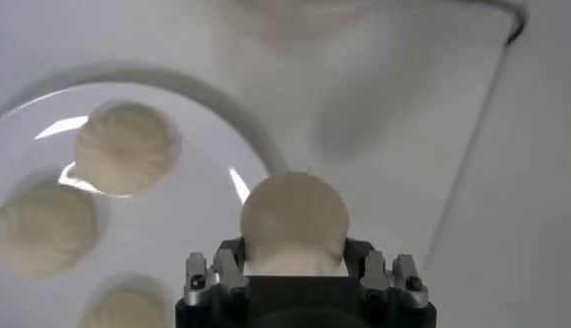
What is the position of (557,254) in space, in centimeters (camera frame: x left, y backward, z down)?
(-46.1, -55.4, 15.4)

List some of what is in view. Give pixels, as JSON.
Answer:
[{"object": "held baozi", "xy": [294, 224]}]

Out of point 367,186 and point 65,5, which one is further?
point 367,186

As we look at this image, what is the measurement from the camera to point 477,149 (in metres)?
0.484

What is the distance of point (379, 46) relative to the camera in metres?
0.432

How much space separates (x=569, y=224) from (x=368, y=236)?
378 millimetres

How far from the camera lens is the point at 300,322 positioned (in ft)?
0.426

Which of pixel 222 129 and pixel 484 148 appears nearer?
pixel 222 129

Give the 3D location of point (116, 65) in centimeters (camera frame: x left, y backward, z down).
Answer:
(18.4, -35.0, -10.8)

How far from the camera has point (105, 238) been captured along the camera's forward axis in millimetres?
361

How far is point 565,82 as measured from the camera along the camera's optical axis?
490mm

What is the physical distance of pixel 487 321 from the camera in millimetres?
522

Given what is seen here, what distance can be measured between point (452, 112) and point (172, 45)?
38.6cm

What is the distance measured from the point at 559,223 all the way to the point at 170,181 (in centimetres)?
62.1

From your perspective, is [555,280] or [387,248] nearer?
[387,248]

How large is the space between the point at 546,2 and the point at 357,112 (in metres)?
0.299

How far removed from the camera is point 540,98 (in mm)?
495

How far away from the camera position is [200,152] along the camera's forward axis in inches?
14.68
